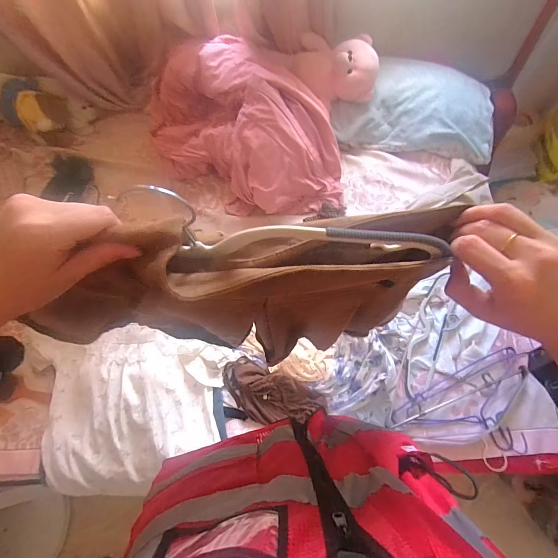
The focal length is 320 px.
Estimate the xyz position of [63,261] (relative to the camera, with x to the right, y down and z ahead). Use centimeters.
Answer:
(-14.9, -1.2, 22.1)

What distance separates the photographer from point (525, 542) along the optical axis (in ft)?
3.518

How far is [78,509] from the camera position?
1.218 m

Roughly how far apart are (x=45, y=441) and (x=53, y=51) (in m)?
1.208

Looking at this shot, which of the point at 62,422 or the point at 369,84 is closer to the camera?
the point at 62,422

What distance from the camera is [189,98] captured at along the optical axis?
1136 mm

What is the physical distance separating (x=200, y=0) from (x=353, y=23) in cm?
54.3

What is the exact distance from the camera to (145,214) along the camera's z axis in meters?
1.153

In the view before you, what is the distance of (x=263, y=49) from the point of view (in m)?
1.158

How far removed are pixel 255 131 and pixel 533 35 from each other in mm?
1025

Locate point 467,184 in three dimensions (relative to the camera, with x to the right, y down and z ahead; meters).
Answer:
(0.654, -0.327, 1.111)

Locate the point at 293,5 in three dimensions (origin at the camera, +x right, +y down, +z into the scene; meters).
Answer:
(0.046, -0.854, 1.001)

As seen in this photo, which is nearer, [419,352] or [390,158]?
[419,352]

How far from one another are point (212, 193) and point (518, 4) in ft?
3.950

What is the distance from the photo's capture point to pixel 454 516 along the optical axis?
35.3 cm

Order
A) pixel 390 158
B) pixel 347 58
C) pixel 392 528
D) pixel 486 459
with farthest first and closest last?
pixel 390 158 → pixel 347 58 → pixel 486 459 → pixel 392 528

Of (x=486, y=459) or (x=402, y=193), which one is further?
(x=402, y=193)

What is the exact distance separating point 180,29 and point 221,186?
0.506m

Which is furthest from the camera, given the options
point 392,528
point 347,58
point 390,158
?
point 390,158

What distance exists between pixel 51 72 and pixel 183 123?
0.452 m

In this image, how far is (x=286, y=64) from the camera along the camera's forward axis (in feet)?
3.887

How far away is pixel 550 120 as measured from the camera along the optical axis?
1.415 m

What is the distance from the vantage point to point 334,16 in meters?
1.129
